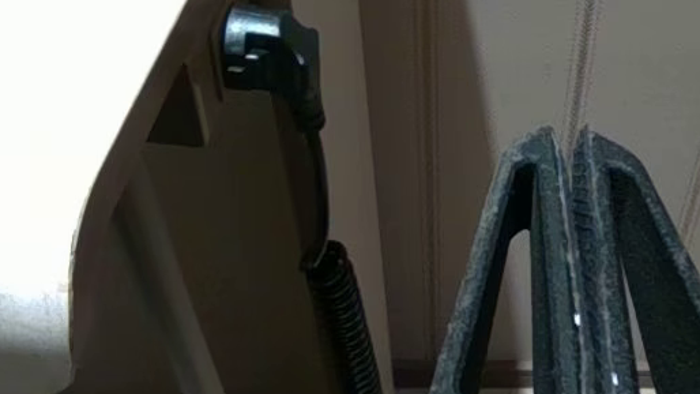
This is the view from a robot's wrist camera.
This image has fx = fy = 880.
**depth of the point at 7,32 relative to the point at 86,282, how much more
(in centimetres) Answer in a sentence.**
That's about 5.7cm.

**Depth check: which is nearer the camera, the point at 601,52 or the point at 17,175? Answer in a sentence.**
The nearer one is the point at 17,175.

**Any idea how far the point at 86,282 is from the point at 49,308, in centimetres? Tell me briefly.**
About 1.6cm, straight-line.

